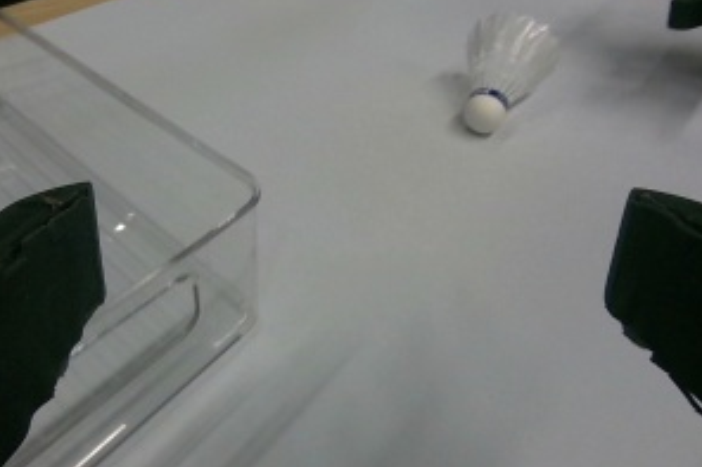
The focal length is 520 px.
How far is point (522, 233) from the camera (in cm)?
27.7
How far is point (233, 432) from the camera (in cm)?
19.3
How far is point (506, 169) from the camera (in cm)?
31.5
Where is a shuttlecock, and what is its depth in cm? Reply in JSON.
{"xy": [506, 67], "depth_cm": 33.5}
